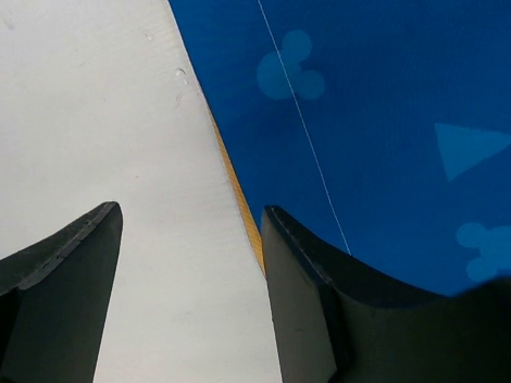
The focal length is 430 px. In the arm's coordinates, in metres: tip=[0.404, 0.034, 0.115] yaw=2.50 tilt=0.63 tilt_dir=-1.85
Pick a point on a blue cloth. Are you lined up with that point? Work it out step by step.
Blue cloth: pixel (371, 37)
Going straight down, the gripper lands at: (239, 147)
Error right in the image ≈ 0.062 m
Error up in the image ≈ 0.059 m
Image right, in the arm's axes = (cos(yaw), sin(yaw)) = (cos(2.50), sin(2.50)) = (-0.801, 0.598)
Image up, in the arm's axes = (-sin(yaw), cos(yaw)) = (-0.598, -0.801)
Move = error right · image right + error up · image up = 0.062 · (-0.801, 0.598) + 0.059 · (-0.598, -0.801) = (-0.085, -0.010) m
Target = tip + move = (0.404, 0.034) + (-0.085, -0.010) = (0.319, 0.024) m
Length of the move = √((-0.085)² + (-0.010)²) = 0.086 m
Lined up (within 0.02 m)? 0.086 ≥ 0.02, so no
